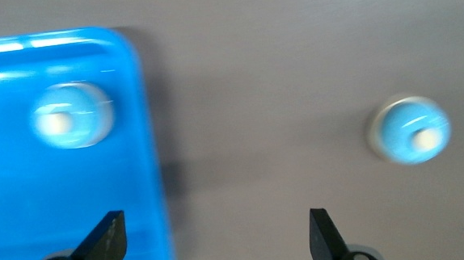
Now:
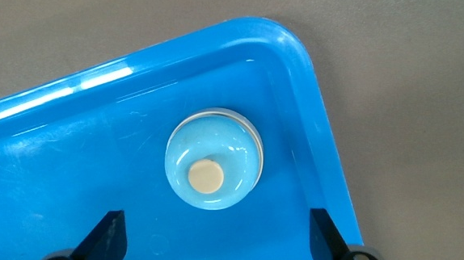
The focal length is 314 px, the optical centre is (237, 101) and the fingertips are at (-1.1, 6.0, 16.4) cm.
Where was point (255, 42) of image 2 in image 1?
[101, 43]
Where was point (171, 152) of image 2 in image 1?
[34, 107]
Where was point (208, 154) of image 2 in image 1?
[63, 110]
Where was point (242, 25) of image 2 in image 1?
[94, 31]
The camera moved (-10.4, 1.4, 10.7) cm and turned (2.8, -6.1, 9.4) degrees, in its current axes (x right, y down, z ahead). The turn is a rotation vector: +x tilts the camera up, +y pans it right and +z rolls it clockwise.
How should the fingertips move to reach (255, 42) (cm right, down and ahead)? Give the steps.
Match in image 1: (101, 43)
Lens distortion: small
Without the rotation = (101, 43) rotated by (-2.8, 6.1, -9.4) degrees = (134, 80)
Parallax in x = 134 - 255 = -121 px
Pixels from centre = 134 - 237 = -103 px
Depth = (focal length · move right - pixels from centre · move ahead) / parallax = (314 · (-10.4) - (-103) · 10.7) / (-121) = (-3265.6 - (-1102.1)) / (-121) = -2163.5 / (-121) = 17.9 cm
Right of the camera = (x - centre x) · depth / focal length = (255 - 237) · 17.9 / 314 = 1.0 cm
Down from the camera = (y - centre y) · depth / focal length = (42 - 101) · 17.9 / 314 = -3.4 cm
From the fingertips = (right, down, depth) - fingertips = (1.0, -3.4, 17.9) - (-1.1, 6.0, 16.4) = (2.1, -9.4, 1.5) cm
Between the fingers? no
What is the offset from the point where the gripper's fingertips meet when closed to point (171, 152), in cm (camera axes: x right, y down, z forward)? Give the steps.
Match in image 1: (34, 107)
Lens distortion: small
Without the rotation = (34, 107) rotated by (-2.8, 6.1, -9.4) degrees = (82, 150)
Parallax in x = 82 - 171 = -89 px
Pixels from centre = 82 - 237 = -155 px
Depth = (focal length · move right - pixels from centre · move ahead) / parallax = (314 · (-10.4) - (-155) · 10.7) / (-89) = (-3265.6 - (-1658.5)) / (-89) = -1607.1 / (-89) = 18.1 cm
Right of the camera = (x - centre x) · depth / focal length = (171 - 237) · 18.1 / 314 = -3.8 cm
Down from the camera = (y - centre y) · depth / focal length = (152 - 101) · 18.1 / 314 = 2.9 cm
From the fingertips = (right, down, depth) - fingertips = (-3.8, 2.9, 18.1) - (-1.1, 6.0, 16.4) = (-2.7, -3.1, 1.7) cm
Between the fingers? no
